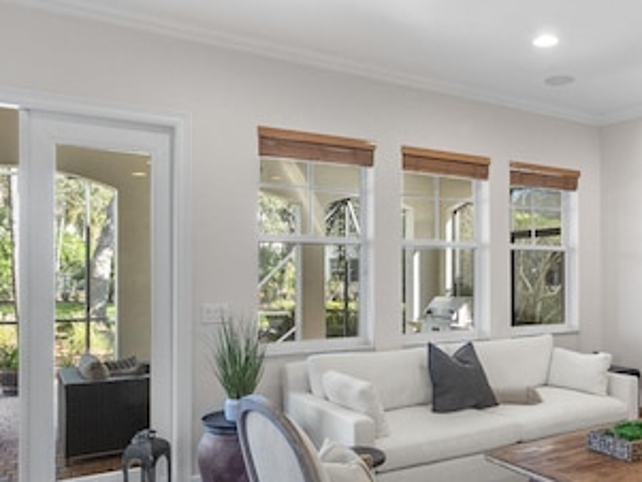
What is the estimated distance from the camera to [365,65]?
466 cm

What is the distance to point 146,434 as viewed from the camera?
371cm

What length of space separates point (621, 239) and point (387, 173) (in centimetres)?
246

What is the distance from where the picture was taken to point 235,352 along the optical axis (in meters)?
3.90

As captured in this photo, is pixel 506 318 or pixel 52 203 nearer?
pixel 52 203

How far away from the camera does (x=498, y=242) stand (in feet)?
17.1

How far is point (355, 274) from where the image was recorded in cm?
479

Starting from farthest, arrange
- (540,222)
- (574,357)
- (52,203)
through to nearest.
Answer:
(540,222) → (574,357) → (52,203)

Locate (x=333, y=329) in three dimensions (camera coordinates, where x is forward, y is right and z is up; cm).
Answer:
(471, 12, -67)

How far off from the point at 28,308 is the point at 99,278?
41 centimetres

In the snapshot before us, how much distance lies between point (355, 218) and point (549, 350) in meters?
1.92

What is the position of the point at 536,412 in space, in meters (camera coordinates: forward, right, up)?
(3.97, 1.45, -1.16)

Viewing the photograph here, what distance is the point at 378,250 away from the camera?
470 centimetres

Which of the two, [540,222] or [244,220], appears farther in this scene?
[540,222]

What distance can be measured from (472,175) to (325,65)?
1.50 m

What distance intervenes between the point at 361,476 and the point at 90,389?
95.6 inches

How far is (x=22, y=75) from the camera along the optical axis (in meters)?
3.77

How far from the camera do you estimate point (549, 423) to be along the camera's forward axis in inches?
152

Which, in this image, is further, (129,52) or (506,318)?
(506,318)

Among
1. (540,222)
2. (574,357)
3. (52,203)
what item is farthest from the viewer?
(540,222)

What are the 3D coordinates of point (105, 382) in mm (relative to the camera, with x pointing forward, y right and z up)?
(4037, -1275, -880)

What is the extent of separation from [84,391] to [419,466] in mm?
2047

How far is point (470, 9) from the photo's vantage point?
12.0ft
